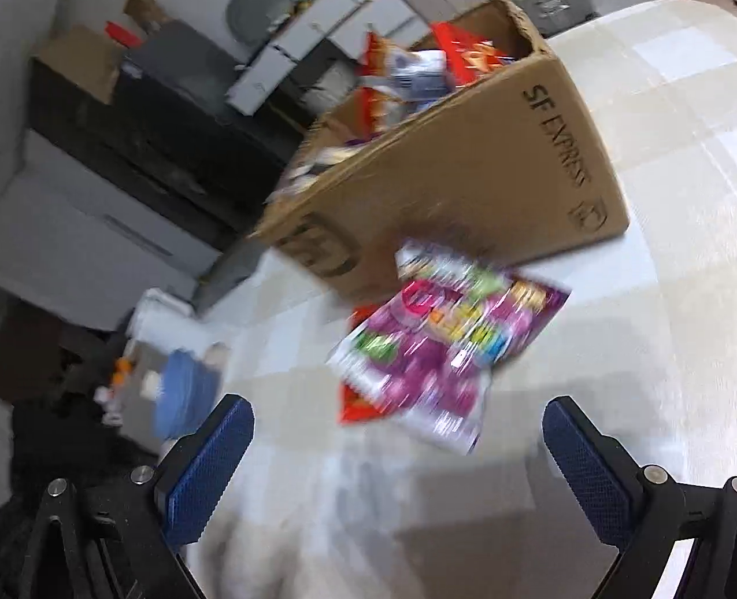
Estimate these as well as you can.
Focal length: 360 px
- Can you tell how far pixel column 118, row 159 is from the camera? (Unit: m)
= 2.050
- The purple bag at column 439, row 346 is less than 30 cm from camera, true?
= yep
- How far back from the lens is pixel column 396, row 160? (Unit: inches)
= 5.5
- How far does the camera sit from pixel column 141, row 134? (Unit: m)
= 1.820
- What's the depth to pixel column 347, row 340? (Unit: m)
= 0.189
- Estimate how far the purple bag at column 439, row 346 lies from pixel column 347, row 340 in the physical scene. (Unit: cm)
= 5.1
